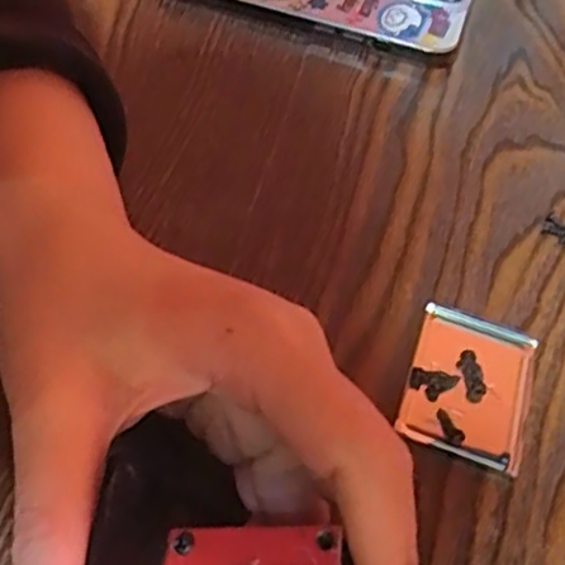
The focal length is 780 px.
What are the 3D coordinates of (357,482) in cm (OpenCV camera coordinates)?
(1.5, 3.9, 15.9)

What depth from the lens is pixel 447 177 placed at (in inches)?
12.83

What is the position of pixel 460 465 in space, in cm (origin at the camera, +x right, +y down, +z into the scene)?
(5.3, 5.5, 24.5)

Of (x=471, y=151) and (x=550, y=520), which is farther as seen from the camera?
(x=471, y=151)

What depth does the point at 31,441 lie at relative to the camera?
0.17 meters

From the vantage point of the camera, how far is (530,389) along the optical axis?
0.27 m

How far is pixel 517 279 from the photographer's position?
0.29m

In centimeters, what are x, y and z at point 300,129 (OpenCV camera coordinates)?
(0.8, -6.8, 34.8)

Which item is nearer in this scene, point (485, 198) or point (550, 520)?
point (550, 520)

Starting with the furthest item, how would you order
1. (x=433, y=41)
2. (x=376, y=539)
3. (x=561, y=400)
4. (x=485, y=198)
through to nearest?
(x=433, y=41), (x=485, y=198), (x=561, y=400), (x=376, y=539)

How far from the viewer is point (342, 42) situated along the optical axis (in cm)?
37.4

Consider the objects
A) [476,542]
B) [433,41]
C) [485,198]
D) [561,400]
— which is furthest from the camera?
[433,41]

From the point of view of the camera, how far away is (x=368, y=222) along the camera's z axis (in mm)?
306

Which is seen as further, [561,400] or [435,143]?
[435,143]

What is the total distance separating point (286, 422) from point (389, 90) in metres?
0.24

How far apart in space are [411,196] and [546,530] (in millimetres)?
133

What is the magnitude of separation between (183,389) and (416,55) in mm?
247

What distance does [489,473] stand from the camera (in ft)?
0.80

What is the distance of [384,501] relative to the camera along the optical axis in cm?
15.8

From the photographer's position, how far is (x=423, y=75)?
0.37 m

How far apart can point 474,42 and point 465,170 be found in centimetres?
10.8

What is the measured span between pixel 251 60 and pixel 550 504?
23.5 centimetres

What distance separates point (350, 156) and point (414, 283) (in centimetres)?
7.4
